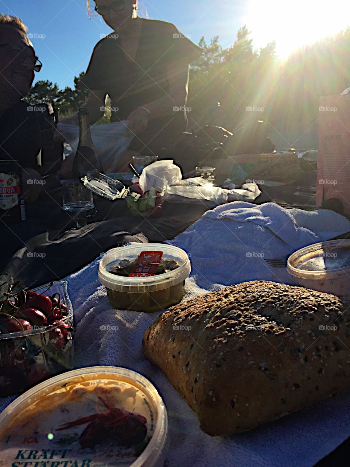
I want to know how far the small plastic container @ (144, 286) is from the camera. (Unit: inches) Answer: 24.8
I want to know how far the drinking glass @ (76, 196) is from the camera. (Unit: inches) Answer: 44.9
I want to know how far the red cherry @ (39, 304) is from the camera. (Unit: inches) Answer: 21.9
I want to know how far the red label on container @ (146, 264) is from the camera. (Unit: inches) Answer: 26.4
I want to know how far the surface at (210, 250) is from the camera. (Unit: inches) Answer: 34.0
I want to know how far the surface at (14, 262) is from the camera. (Unit: inches) Answer: 36.2
